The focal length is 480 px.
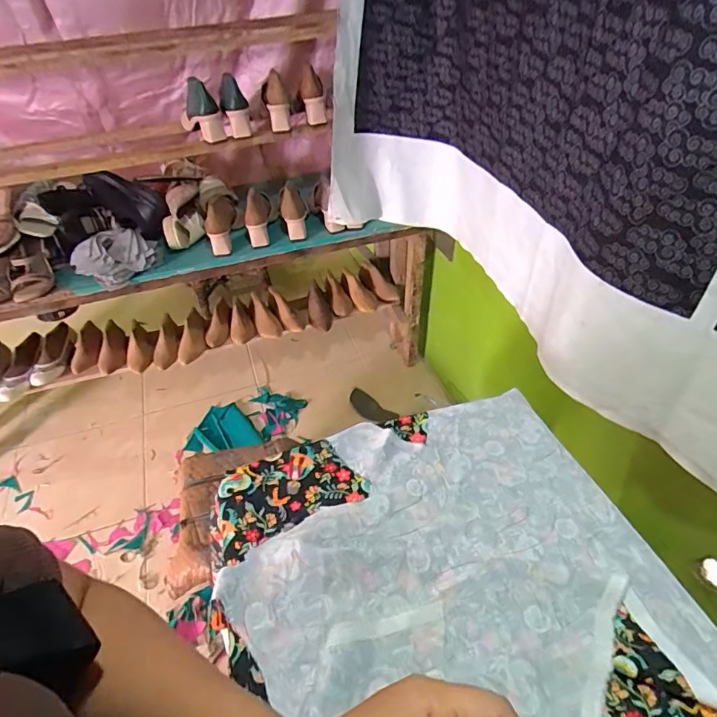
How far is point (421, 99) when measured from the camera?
115.2 centimetres

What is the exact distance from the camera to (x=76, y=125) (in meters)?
1.249

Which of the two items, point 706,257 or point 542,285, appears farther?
point 542,285

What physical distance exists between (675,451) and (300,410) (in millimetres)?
1109

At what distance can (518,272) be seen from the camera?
101.4 cm

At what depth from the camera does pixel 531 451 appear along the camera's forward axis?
671 millimetres

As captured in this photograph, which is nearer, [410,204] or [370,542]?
[370,542]

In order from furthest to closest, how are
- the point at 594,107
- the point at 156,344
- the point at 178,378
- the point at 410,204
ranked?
the point at 178,378 → the point at 156,344 → the point at 410,204 → the point at 594,107

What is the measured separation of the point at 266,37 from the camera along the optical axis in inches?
43.12

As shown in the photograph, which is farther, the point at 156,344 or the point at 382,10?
the point at 156,344

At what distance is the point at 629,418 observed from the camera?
788mm

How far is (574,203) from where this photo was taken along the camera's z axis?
0.787 meters

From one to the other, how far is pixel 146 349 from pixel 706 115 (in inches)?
57.13

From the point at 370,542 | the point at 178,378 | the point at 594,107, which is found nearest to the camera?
the point at 370,542

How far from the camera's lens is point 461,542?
22.72 inches

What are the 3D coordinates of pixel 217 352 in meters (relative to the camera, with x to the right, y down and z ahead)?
(-0.502, -0.020, 1.698)

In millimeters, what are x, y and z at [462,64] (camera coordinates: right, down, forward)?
(231, -651, 1057)

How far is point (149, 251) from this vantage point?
1.193 m

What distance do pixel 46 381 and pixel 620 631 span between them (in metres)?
1.529

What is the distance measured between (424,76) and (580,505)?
1.004 metres

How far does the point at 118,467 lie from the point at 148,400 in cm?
28.3

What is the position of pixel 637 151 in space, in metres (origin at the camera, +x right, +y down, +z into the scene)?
(0.361, -0.267, 0.617)

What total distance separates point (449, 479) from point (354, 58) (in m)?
0.916
